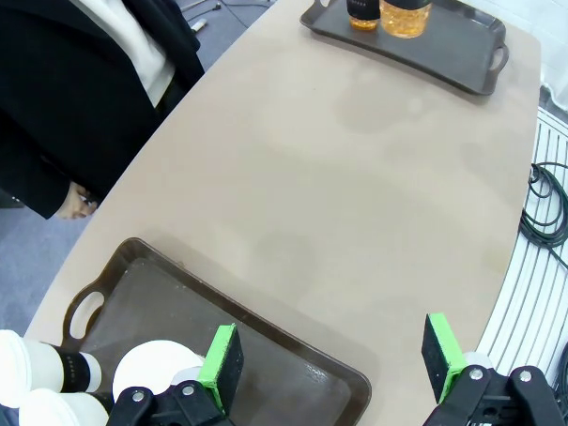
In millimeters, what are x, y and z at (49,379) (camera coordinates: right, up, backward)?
(-264, -185, -283)

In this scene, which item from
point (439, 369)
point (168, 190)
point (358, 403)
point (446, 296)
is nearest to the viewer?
point (439, 369)

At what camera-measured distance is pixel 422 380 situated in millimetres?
368

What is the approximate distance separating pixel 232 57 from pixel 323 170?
11.83 inches

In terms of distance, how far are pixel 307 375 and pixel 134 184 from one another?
38.8cm

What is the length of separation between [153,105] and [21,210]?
5.162 ft

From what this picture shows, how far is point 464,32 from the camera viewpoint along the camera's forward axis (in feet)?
1.90

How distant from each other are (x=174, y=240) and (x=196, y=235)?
35 mm

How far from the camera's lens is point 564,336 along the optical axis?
18.61 inches

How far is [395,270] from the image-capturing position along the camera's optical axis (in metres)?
0.42

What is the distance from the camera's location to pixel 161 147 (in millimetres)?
534

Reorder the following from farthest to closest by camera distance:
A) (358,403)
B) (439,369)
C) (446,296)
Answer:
(446,296), (358,403), (439,369)

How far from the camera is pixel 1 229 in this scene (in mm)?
1545

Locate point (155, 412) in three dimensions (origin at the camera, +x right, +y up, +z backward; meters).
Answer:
(-0.037, -0.056, -0.080)

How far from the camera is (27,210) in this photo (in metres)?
1.56

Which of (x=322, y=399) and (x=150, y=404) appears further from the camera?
(x=322, y=399)

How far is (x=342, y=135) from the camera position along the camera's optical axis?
0.51 m

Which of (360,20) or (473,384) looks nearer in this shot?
(473,384)

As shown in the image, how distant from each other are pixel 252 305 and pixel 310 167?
0.21 m

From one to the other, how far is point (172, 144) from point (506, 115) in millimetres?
581

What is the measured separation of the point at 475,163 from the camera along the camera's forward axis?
18.45 inches

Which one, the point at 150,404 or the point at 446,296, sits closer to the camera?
the point at 150,404

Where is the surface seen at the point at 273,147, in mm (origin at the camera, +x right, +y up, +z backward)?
(-16, 99, -510)
